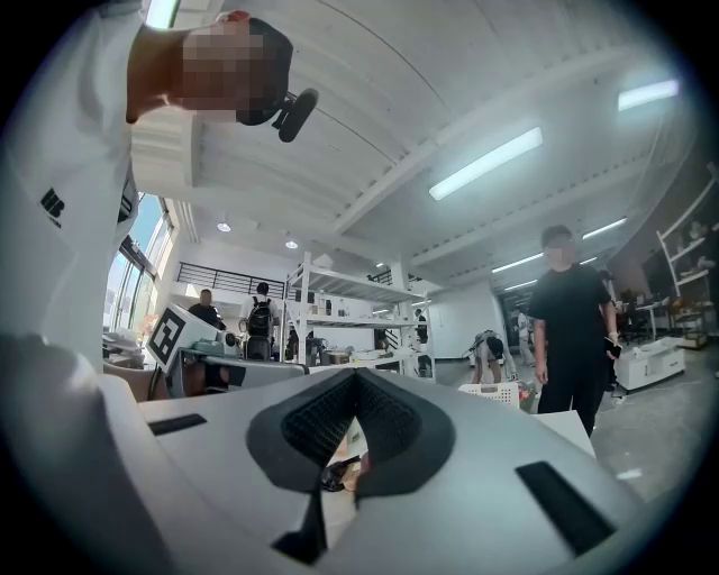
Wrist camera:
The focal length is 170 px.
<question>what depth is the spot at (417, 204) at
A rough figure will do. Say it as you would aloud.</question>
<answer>Two hundred twenty-four centimetres</answer>
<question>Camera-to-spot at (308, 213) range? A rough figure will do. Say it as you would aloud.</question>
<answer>Two hundred thirty-nine centimetres</answer>
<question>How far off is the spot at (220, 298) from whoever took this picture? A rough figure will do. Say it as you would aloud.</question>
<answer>Five hundred eighty-eight centimetres</answer>
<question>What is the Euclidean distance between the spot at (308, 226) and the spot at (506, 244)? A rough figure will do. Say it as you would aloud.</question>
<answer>Four hundred nineteen centimetres</answer>
